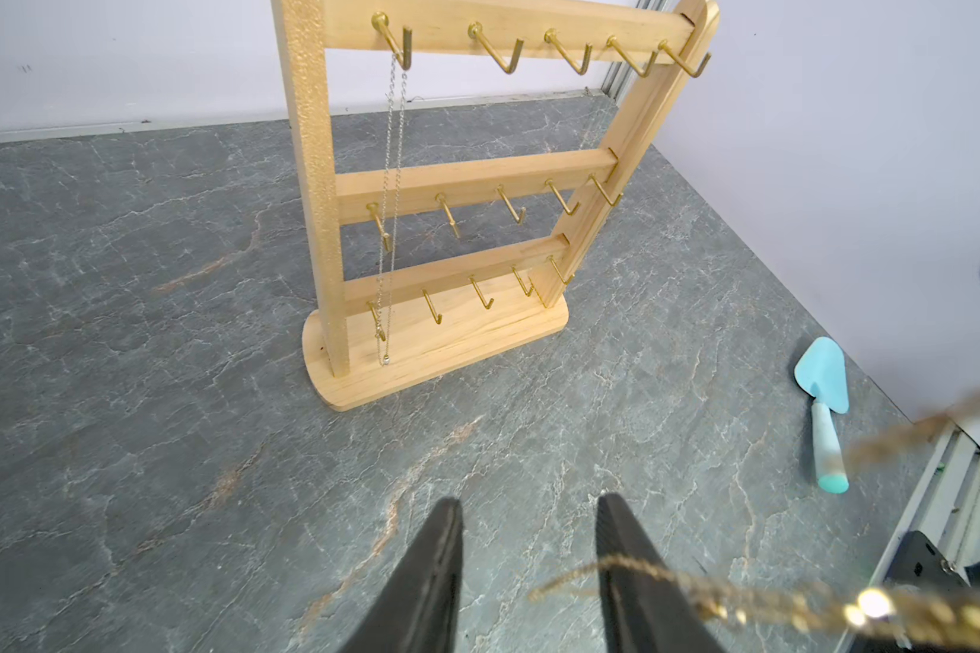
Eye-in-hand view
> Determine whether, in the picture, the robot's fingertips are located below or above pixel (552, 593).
above
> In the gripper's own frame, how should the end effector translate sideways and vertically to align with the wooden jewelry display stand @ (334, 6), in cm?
left: 6.6 cm, then up: 10.9 cm
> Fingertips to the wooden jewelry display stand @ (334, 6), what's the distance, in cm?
16.6 cm
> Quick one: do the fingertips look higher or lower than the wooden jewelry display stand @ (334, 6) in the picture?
lower
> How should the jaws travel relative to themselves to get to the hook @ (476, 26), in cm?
left: 1.9 cm, then up: 10.6 cm, then forward: 13.7 cm
